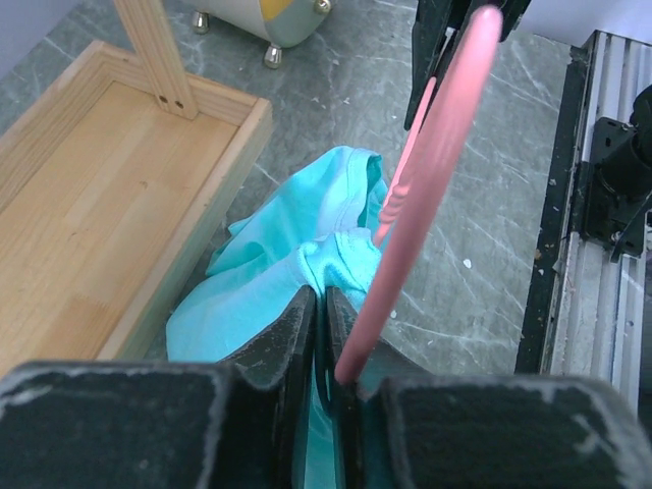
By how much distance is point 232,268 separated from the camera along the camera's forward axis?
38.0 centimetres

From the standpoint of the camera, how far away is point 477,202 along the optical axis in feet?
1.585

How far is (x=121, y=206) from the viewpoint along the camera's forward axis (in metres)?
0.443

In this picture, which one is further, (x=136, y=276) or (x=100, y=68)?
(x=100, y=68)

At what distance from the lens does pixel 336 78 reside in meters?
0.551

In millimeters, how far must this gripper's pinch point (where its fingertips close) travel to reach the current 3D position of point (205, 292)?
247

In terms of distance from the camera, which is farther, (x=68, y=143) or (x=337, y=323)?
(x=68, y=143)

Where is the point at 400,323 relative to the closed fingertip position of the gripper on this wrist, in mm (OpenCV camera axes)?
(78, 61, 266)

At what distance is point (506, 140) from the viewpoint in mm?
526

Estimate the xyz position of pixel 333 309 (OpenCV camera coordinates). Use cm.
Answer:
(0.3, 1.8, 11.9)

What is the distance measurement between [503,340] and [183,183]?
39.2cm

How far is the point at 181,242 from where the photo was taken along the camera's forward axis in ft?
1.244

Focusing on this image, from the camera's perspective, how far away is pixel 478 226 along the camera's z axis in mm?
469

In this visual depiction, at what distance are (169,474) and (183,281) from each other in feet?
1.329

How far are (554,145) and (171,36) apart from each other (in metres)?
0.491

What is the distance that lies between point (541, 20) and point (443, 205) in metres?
0.415

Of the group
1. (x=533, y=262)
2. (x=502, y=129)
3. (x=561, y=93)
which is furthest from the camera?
(x=561, y=93)

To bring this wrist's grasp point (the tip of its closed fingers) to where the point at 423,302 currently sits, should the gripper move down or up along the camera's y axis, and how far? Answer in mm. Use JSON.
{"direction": "down", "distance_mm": 40}

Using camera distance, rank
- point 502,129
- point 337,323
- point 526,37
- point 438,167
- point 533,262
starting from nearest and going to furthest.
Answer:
1. point 438,167
2. point 337,323
3. point 533,262
4. point 502,129
5. point 526,37

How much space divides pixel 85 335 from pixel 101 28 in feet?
1.457

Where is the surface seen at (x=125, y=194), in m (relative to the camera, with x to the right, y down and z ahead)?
(-0.226, -0.060, 0.450)

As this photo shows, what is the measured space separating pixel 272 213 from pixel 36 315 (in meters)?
0.257

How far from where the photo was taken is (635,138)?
1.439 ft

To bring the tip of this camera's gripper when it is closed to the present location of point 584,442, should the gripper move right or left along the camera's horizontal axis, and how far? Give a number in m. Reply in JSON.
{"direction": "right", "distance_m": 0.019}

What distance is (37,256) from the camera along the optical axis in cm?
41.3

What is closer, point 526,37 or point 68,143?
point 68,143

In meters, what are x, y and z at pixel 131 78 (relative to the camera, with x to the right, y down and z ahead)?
(-0.243, -0.212, 0.496)
